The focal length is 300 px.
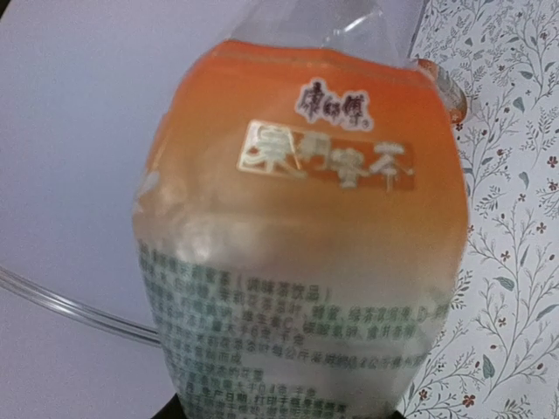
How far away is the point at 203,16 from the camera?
0.53 m

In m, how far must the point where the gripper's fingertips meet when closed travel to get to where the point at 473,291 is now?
0.37

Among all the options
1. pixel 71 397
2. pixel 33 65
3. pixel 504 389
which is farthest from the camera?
pixel 33 65

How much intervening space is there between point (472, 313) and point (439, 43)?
0.59m

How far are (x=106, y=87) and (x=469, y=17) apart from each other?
0.80m

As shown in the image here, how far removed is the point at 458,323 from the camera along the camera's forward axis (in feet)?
1.10

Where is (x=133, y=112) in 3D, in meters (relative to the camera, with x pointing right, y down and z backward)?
(-0.285, -0.186, -0.525)

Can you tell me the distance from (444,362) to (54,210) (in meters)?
0.74

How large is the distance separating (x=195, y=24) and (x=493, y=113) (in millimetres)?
593

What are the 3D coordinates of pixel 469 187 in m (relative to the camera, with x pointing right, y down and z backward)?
(0.303, -0.029, -0.402)

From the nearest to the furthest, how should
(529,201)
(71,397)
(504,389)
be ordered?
(504,389) → (529,201) → (71,397)

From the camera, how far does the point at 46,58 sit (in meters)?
0.44

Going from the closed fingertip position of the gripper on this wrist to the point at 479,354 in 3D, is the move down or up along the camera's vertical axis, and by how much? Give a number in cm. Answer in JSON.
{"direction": "down", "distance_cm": 13.9}

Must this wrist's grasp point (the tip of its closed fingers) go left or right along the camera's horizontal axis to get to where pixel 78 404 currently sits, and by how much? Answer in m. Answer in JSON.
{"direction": "left", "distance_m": 0.320}

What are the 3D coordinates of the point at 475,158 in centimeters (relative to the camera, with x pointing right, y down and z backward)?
(32.2, -7.7, -40.5)

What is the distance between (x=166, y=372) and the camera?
527 millimetres

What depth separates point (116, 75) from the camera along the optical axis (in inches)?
19.67

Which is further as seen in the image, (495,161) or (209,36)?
(209,36)

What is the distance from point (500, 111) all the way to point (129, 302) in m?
0.81

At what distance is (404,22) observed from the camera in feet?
2.22

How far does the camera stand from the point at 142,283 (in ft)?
1.93

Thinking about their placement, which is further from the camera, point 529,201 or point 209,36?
point 209,36

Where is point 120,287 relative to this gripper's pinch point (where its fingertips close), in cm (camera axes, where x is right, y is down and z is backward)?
(-34.0, 12.7, -48.0)

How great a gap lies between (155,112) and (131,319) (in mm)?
459

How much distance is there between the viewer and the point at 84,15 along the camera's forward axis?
0.45m

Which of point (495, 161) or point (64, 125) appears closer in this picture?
point (495, 161)

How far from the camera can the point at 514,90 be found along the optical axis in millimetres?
356
